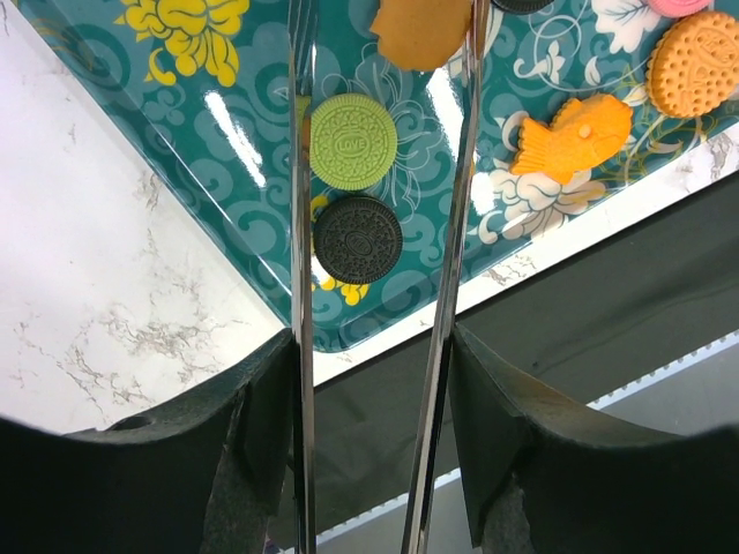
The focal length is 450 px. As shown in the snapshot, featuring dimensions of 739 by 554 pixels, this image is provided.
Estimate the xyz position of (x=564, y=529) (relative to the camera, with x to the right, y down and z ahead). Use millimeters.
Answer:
(26, 35, 62)

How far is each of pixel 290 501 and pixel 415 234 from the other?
205mm

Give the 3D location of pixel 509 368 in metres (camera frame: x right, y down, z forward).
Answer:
(0.031, 0.021, 0.104)

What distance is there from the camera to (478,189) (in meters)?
0.241

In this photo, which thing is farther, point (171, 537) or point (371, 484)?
point (371, 484)

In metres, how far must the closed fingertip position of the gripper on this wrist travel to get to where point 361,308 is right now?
0.113

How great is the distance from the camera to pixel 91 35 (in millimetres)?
186

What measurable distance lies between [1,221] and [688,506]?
275mm

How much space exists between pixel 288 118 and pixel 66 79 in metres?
0.095

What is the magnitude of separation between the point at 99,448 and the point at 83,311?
0.776 feet

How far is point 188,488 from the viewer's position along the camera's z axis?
0.199ft

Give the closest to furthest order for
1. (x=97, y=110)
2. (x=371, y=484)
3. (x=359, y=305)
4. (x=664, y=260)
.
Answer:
(x=97, y=110), (x=359, y=305), (x=664, y=260), (x=371, y=484)

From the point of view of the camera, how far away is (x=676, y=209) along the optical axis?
269 millimetres

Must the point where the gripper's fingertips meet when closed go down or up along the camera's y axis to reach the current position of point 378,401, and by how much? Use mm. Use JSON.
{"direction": "down", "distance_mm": 61}

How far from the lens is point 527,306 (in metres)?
0.280

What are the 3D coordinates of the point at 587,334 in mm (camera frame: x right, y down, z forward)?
(138, 36, 295)

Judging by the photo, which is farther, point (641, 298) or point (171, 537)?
point (641, 298)

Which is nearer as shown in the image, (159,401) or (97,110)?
(97,110)

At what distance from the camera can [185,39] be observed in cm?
19.1

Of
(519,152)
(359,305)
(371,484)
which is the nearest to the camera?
(519,152)

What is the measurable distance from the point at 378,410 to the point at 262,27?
0.225 m

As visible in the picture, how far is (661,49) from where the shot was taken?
0.216 m

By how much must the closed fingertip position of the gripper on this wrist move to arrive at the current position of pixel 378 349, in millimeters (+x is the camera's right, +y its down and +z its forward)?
(3, 25, 131)

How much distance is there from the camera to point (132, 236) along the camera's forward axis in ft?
0.745

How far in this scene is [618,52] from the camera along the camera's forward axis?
0.725 ft

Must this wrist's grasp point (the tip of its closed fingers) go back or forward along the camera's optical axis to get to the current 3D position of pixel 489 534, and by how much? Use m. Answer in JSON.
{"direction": "back", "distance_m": 0.056}

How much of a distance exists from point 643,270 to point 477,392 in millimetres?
233
